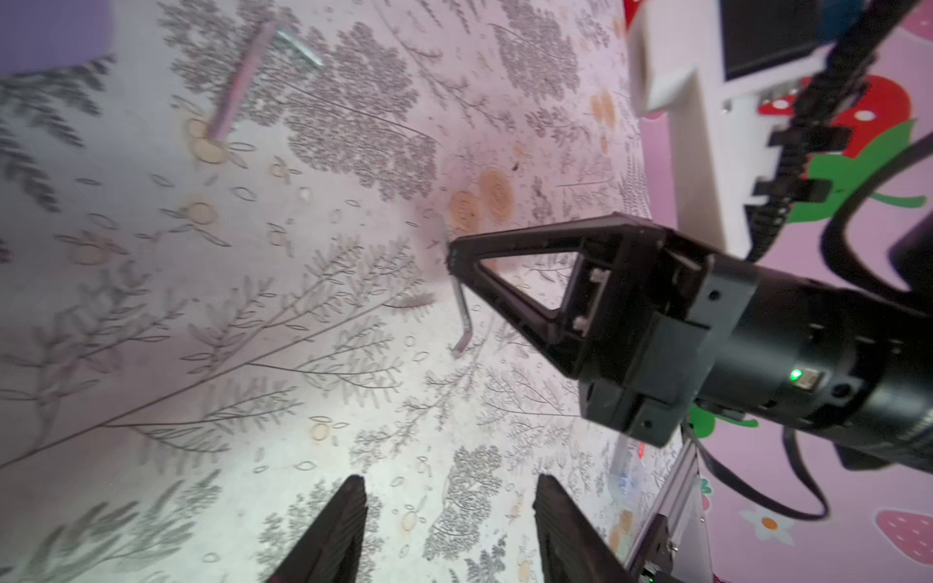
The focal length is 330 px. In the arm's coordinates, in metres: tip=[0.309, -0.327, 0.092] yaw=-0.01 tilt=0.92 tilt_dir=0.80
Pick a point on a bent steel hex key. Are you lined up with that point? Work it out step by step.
Bent steel hex key: at (463, 311)
Spot straight below the gripper: (333, 443)
Gap right in the image: about 0.083 m
Gap up in the image: about 0.065 m
Image right, in the arm's axes = (cos(yaw), sin(yaw)) = (cos(-0.01), sin(-0.01)) = (1.000, -0.010)
Image up, in the arm's axes = (-sin(yaw), cos(yaw)) = (0.010, 1.000)
Move = gap right * image right + gap up * image up = 0.083 * (1.000, -0.010) + 0.065 * (0.010, 1.000) = (0.084, 0.064) m
Goal = tip + move = (0.309, -0.327) + (0.084, 0.064) = (0.393, -0.263) m
Length of the move = sqrt(0.084^2 + 0.064^2) = 0.106 m
Lined up (within 0.02 m)? 0.106 >= 0.02, so no
